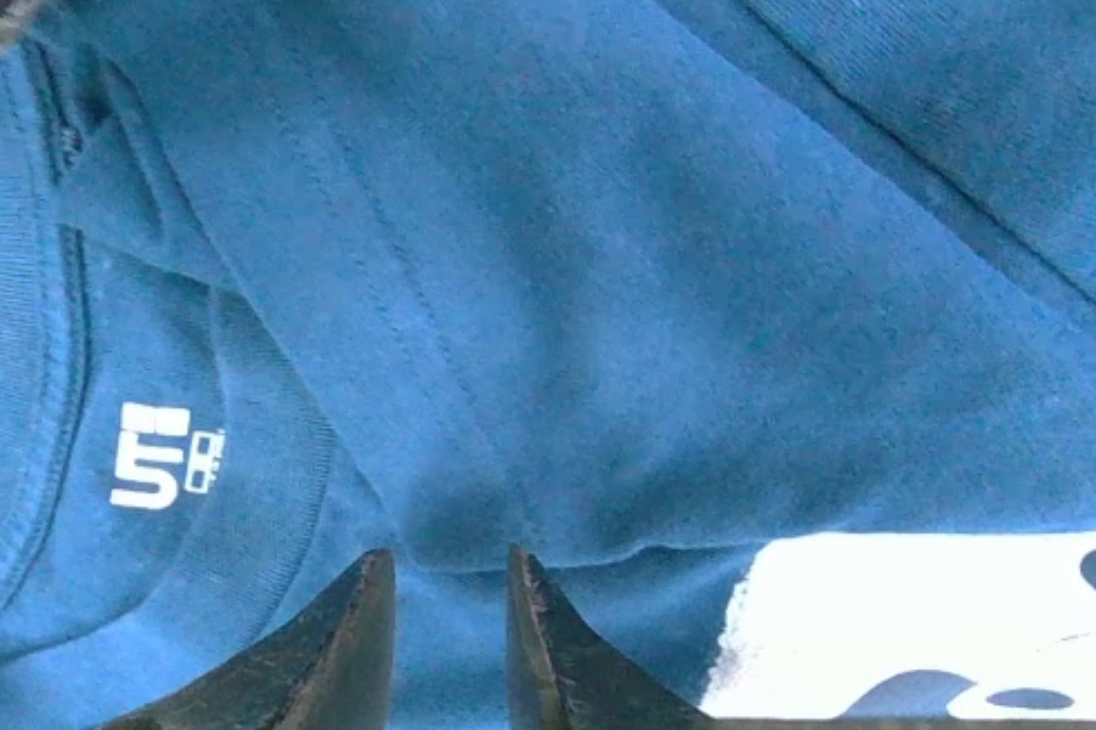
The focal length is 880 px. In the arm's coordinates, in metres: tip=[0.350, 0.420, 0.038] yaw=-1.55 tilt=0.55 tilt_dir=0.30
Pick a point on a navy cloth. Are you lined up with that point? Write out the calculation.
Navy cloth: pixel (641, 257)
Spot straight below the gripper: (461, 542)
Error right in the image ≈ 0.030 m
Error up in the image ≈ 0.051 m
Image right, in the arm's axes = (cos(yaw), sin(yaw)) = (cos(-1.55), sin(-1.55)) = (0.021, -1.000)
Image up, in the arm's axes = (-sin(yaw), cos(yaw)) = (1.000, 0.021)
Move = error right × image right + error up × image up = 0.030 × (0.021, -1.000) + 0.051 × (1.000, 0.021) = (0.052, -0.029) m
New position = tip + move = (0.350, 0.420) + (0.052, -0.029) = (0.402, 0.391) m
Length of the move = √(0.052² + (-0.029)²) = 0.060 m
Lined up (within 0.02 m)? 0.060 ≥ 0.02, so no
